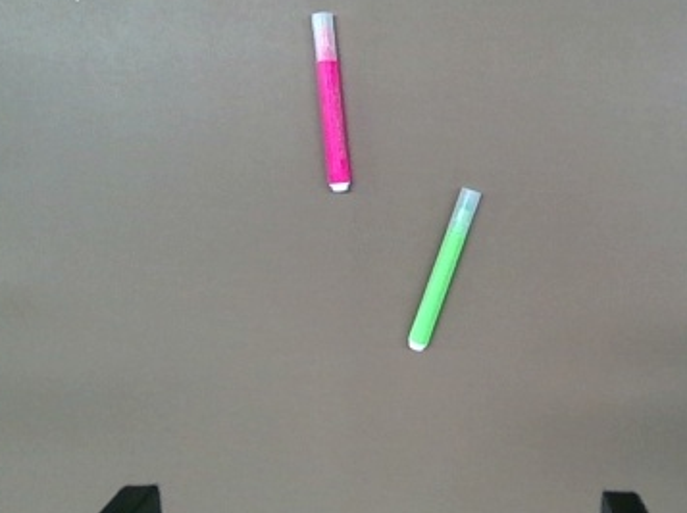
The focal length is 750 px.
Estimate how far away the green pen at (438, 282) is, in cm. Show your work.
Real span ≈ 13.0 cm
Edges: (415, 348), (471, 190)
Span in pixels = √((471 - 415)² + (348 - 190)²) = 168 px
Distance from the camera = focal length × real span / span in pixels = 750 × 13.0 / 168 = 58.0 cm
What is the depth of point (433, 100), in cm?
56.6
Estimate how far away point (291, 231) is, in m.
0.580
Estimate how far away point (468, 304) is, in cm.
58.7
